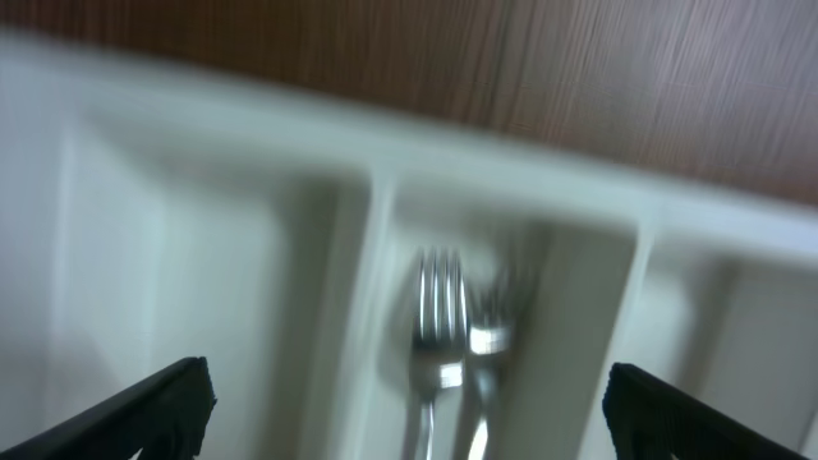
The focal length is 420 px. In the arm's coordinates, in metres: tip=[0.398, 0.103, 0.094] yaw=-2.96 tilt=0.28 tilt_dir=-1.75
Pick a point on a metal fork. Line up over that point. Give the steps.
Metal fork: at (441, 318)
Going straight down, the gripper lands at: (384, 267)
Error right in the picture ≈ 0.028 m
Error up in the picture ≈ -0.026 m
Picture right, in the arm's axes = (cos(yaw), sin(yaw)) = (cos(-2.96), sin(-2.96)) = (-0.984, -0.181)
Picture up, in the arm's axes = (-sin(yaw), cos(yaw)) = (0.181, -0.984)
Move = error right · picture right + error up · picture up = 0.028 · (-0.984, -0.181) + (-0.026) · (0.181, -0.984) = (-0.032, 0.021) m
New position = tip + move = (0.398, 0.103) + (-0.032, 0.021) = (0.366, 0.124) m
Length of the move = √((-0.032)² + 0.021²) = 0.038 m
Already lined up (within 0.02 m)? 0.038 ≥ 0.02, so no
